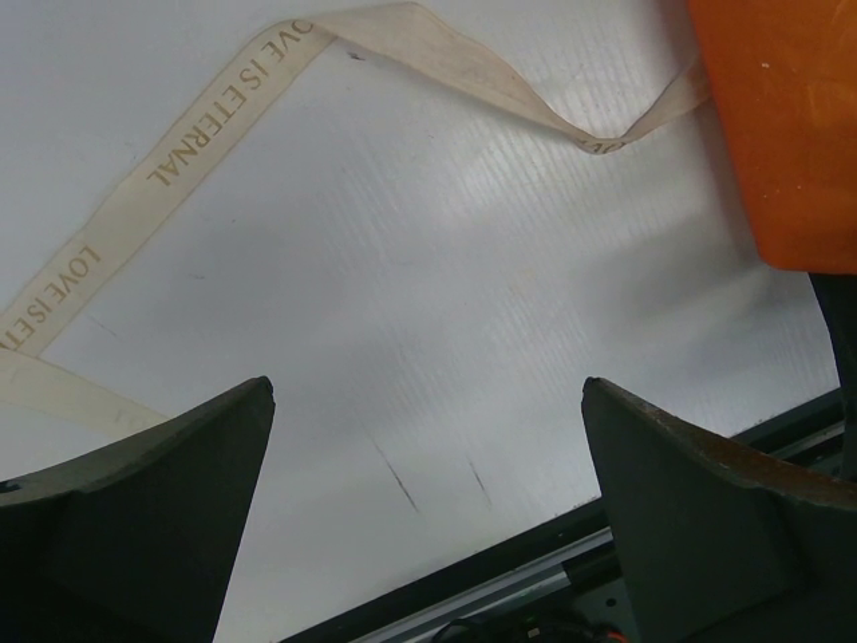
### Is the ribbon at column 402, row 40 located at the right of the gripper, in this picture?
nope

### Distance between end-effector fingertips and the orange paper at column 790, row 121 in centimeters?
19.5 cm

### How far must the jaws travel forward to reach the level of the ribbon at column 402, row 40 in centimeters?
17.0 cm

